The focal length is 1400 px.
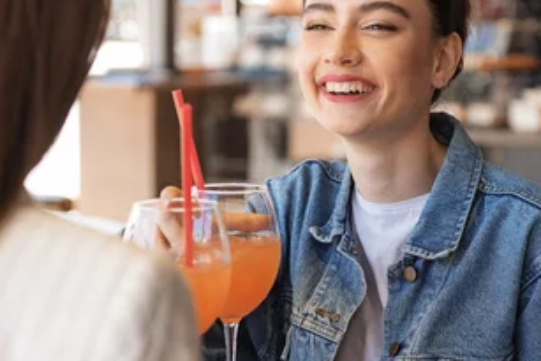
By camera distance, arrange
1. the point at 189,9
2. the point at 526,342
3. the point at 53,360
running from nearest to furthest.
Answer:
1. the point at 53,360
2. the point at 526,342
3. the point at 189,9

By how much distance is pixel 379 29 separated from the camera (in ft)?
6.61

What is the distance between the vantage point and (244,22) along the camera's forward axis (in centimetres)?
855

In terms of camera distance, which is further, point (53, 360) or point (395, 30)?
point (395, 30)

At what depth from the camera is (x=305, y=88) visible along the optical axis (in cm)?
201

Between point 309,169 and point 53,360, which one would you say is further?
point 309,169

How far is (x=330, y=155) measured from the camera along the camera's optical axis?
21.4 feet

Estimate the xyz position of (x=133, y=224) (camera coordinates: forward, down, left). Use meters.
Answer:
(1.46, 0.05, 0.14)

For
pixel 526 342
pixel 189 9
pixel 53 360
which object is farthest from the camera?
pixel 189 9

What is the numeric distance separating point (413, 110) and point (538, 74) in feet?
14.4

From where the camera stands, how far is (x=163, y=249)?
57.2 inches

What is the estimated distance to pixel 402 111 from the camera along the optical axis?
2.01m

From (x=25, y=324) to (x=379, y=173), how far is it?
3.92ft

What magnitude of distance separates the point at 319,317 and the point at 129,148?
18.8 ft

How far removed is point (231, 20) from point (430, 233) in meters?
6.74

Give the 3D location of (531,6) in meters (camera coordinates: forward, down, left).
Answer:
(6.34, -0.79, -1.19)

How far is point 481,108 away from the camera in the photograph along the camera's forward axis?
225 inches

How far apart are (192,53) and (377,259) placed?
659cm

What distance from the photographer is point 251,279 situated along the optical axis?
1571 millimetres

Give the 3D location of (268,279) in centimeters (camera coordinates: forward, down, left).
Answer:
(160, 11, 0)

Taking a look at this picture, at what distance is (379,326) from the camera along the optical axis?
6.33ft

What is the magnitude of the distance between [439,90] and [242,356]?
0.52 meters

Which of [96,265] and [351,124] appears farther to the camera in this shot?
[351,124]
